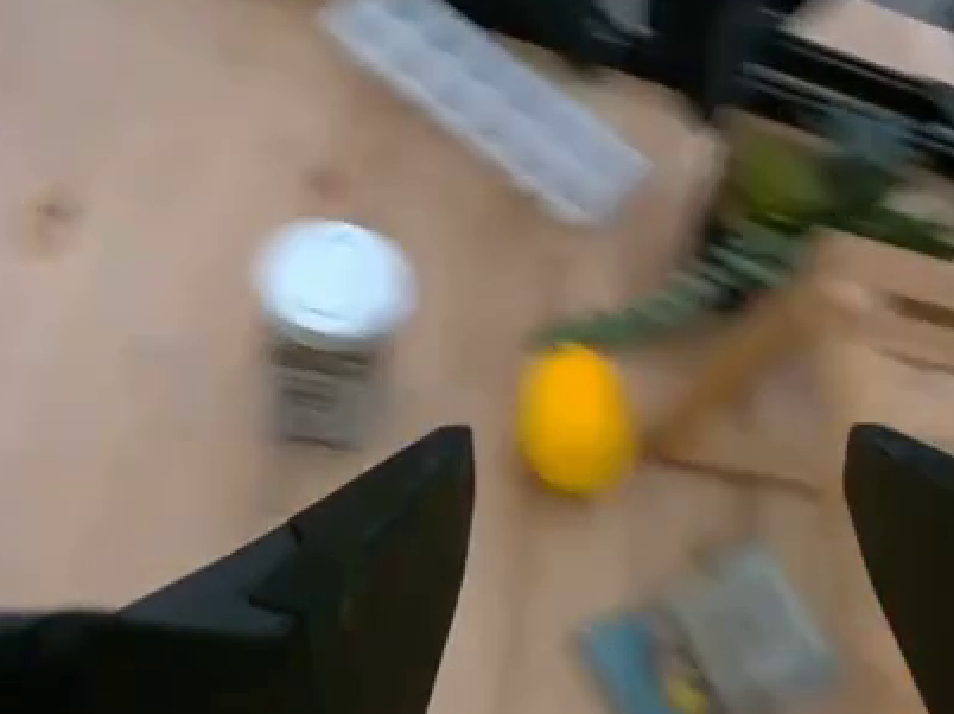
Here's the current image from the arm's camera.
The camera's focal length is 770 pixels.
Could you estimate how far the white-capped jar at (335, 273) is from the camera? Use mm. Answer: 249 mm
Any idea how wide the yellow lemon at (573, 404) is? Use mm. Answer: 48 mm
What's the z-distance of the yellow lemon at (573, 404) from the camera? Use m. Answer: 0.324 m
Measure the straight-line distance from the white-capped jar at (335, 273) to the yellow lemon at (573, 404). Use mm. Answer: 117 mm
